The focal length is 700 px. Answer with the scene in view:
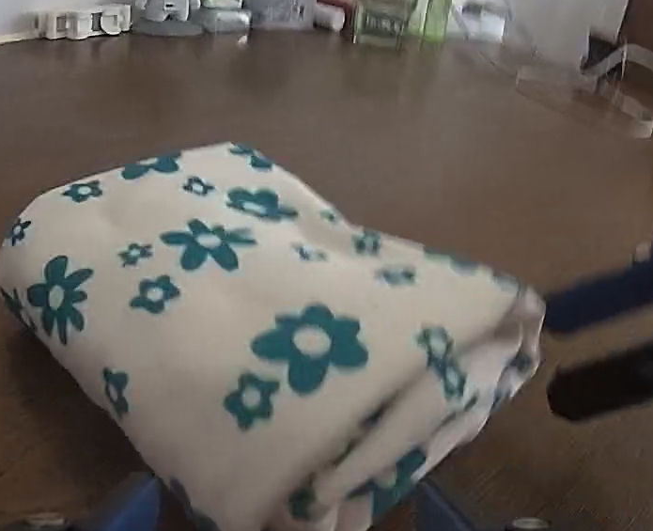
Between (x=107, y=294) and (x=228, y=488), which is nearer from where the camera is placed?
(x=228, y=488)

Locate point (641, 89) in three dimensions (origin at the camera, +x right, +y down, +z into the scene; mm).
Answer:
(467, -267, 944)

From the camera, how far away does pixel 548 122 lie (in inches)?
26.80

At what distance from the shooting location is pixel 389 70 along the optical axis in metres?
0.736

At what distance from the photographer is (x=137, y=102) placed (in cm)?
53.0

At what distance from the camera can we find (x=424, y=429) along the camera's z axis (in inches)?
7.39

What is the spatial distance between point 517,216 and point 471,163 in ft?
0.282

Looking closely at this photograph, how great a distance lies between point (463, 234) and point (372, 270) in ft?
0.676

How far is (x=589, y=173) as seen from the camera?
1.859ft

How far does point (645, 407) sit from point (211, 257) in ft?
0.685

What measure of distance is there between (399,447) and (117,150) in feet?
1.077

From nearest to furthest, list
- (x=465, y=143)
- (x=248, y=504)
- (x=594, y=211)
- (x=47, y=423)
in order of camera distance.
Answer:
1. (x=248, y=504)
2. (x=47, y=423)
3. (x=594, y=211)
4. (x=465, y=143)

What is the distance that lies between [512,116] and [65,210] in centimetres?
53.4

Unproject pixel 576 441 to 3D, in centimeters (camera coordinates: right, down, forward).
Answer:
(10.2, 7.0, 26.6)

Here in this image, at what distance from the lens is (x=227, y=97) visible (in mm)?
571

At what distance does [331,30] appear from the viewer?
0.896m

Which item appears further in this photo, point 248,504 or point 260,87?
point 260,87

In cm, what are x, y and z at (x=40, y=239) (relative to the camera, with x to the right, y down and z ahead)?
(-10.0, -1.0, 23.3)

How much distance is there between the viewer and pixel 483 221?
1.429 feet

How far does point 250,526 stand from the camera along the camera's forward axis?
0.164 m

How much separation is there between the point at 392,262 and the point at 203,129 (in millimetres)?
303

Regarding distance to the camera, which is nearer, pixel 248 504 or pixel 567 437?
pixel 248 504

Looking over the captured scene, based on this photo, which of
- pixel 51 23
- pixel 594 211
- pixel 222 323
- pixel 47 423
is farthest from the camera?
pixel 51 23
